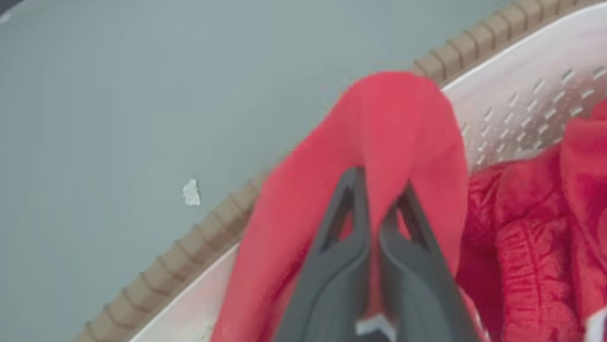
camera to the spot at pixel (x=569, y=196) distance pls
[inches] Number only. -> 6.5
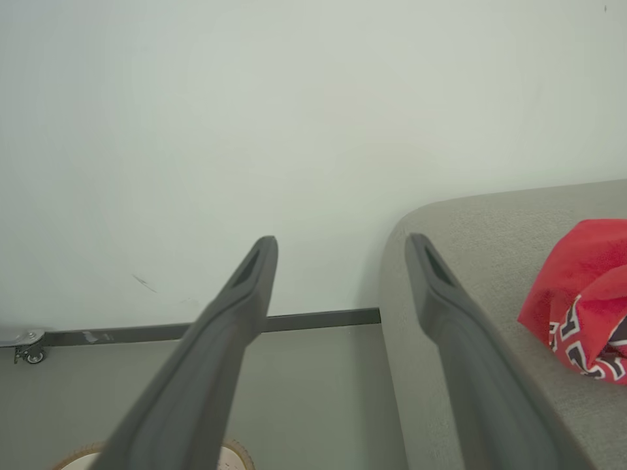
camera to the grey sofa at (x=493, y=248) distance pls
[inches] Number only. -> 13.3
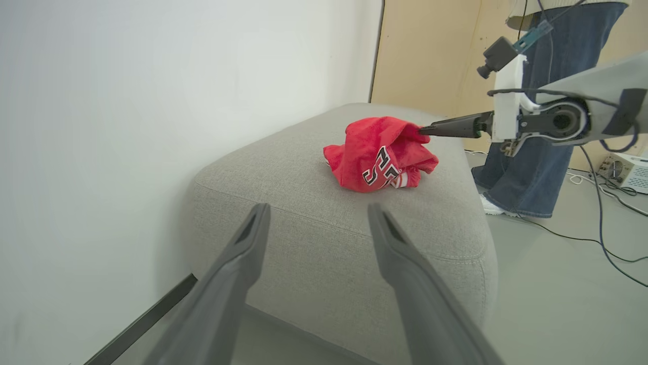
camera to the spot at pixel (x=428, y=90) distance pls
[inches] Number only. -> 62.4
